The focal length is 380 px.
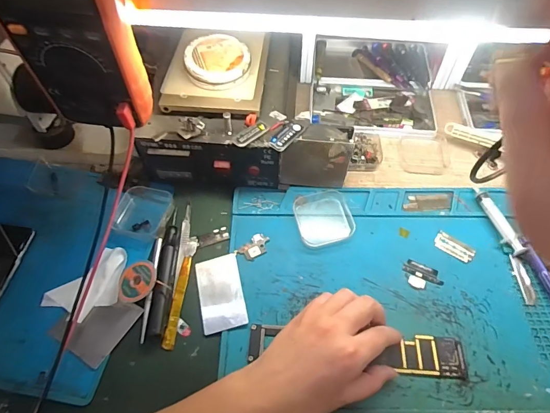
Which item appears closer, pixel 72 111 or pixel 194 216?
pixel 72 111

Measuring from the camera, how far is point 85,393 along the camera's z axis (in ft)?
1.147

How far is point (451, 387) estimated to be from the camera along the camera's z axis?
355 millimetres

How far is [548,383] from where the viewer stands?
358mm

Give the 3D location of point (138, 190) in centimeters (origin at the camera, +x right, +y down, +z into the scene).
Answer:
(-16.5, -1.9, 46.1)

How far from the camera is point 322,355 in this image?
311 mm

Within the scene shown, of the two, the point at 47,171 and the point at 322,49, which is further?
the point at 322,49

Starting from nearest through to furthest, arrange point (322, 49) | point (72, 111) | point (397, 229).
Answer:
point (72, 111)
point (397, 229)
point (322, 49)

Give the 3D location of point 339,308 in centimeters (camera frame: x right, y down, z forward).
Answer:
(5.8, 9.1, 34.7)

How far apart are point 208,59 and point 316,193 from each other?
0.197m

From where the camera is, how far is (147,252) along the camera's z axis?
428 millimetres

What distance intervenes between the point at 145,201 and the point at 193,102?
0.437ft

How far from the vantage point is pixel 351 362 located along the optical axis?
309 mm

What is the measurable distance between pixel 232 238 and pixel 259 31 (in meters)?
0.260

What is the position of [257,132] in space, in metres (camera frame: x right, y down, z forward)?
(-0.019, -0.081, 0.412)

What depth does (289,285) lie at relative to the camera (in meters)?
0.411

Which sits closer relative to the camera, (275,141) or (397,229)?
(275,141)

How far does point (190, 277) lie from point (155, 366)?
0.301ft

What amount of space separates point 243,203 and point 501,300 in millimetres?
295

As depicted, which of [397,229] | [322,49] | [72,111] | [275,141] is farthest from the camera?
[322,49]

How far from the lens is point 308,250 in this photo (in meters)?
0.428

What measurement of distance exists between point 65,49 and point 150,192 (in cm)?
21.1

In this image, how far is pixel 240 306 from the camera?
0.395m
